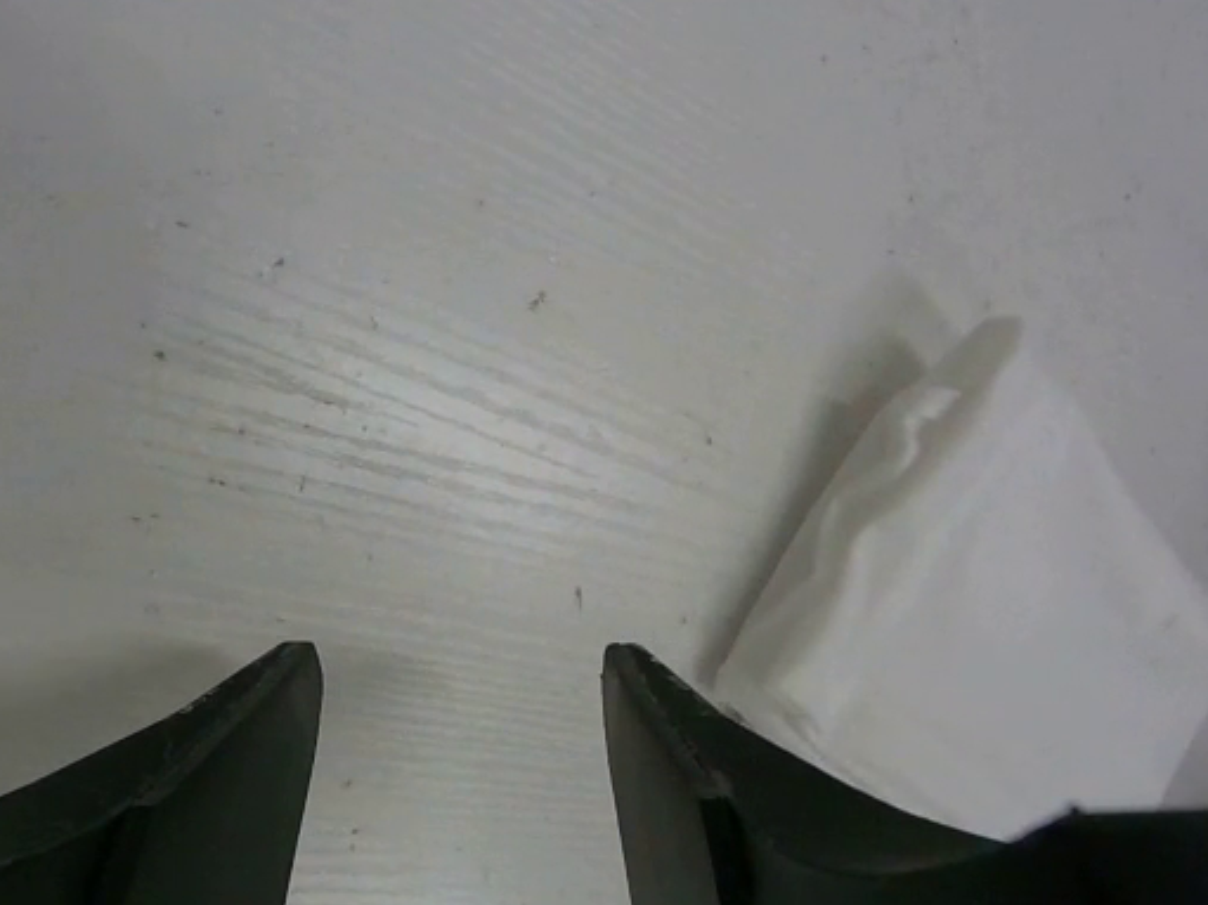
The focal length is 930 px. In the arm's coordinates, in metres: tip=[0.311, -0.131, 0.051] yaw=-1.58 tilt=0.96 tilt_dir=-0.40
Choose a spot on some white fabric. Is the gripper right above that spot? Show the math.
White fabric: pixel (979, 639)
Where the gripper would land: (370, 643)
Error right in the picture ≈ 0.179 m
Error up in the picture ≈ -0.008 m
Picture right, in the arm's axes = (cos(yaw), sin(yaw)) = (cos(-1.58), sin(-1.58)) = (-0.009, -1.000)
Picture up, in the arm's axes = (-sin(yaw), cos(yaw)) = (1.000, -0.009)
Move = error right · picture right + error up · picture up = 0.179 · (-0.009, -1.000) + (-0.008) · (1.000, -0.009) = (-0.010, -0.179) m
New position = tip + move = (0.311, -0.131) + (-0.010, -0.179) = (0.301, -0.310) m
Distance to move = √((-0.010)² + (-0.179)²) = 0.179 m
Lined up (within 0.02 m)? 0.179 ≥ 0.02, so no
